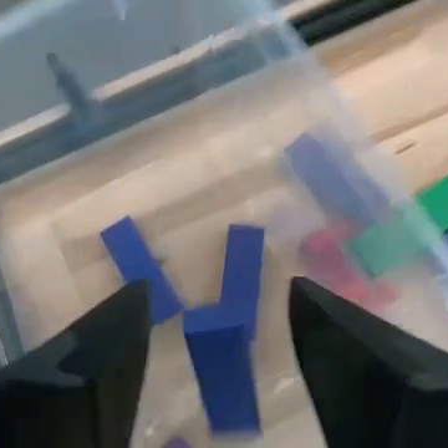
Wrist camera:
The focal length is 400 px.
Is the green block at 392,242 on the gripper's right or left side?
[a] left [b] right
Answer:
[b] right
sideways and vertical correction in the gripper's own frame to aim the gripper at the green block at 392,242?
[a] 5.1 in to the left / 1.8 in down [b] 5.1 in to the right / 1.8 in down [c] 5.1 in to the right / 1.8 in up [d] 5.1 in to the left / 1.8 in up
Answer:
[b] 5.1 in to the right / 1.8 in down
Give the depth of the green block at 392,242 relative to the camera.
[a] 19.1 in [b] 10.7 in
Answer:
[b] 10.7 in
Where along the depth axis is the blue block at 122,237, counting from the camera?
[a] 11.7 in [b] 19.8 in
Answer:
[a] 11.7 in
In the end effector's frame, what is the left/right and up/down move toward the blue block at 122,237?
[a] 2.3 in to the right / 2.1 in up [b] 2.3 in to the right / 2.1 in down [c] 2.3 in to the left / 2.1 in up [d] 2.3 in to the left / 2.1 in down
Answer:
[d] 2.3 in to the left / 2.1 in down
